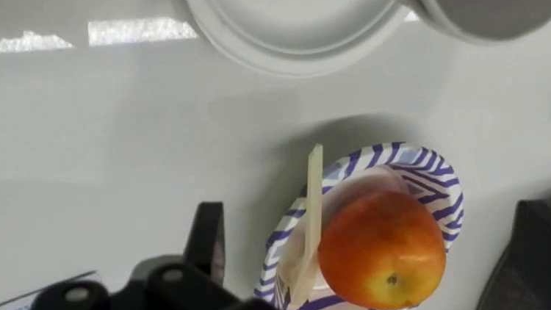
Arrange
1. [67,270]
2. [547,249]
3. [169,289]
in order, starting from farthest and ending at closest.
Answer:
[67,270] → [547,249] → [169,289]

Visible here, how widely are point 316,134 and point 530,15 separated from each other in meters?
0.147

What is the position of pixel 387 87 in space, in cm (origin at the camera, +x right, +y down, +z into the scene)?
(6.6, -4.0, 32.1)

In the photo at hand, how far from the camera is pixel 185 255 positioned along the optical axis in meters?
0.129

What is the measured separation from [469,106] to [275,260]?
0.168 m

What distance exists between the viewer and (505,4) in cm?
18.9

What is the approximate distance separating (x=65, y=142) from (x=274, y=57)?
0.107 meters

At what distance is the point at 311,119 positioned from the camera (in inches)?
12.06

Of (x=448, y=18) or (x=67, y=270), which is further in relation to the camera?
(x=67, y=270)

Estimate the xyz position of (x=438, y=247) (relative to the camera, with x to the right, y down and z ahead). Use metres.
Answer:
(0.096, 0.055, 0.319)

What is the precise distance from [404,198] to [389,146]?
0.050 metres

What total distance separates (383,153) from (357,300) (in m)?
0.093

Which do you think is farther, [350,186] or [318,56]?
[350,186]

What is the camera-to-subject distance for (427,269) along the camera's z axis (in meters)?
0.316

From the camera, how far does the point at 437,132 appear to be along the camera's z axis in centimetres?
35.7

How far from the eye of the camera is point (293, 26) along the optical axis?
0.271 metres

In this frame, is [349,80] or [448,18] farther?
[349,80]

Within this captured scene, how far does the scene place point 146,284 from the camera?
112 millimetres

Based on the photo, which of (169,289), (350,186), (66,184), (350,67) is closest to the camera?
(169,289)

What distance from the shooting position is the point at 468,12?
184 millimetres

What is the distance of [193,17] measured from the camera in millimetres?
239

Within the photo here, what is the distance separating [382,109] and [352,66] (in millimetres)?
39

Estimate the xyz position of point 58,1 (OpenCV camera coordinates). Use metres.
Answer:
(-0.090, -0.064, 0.223)
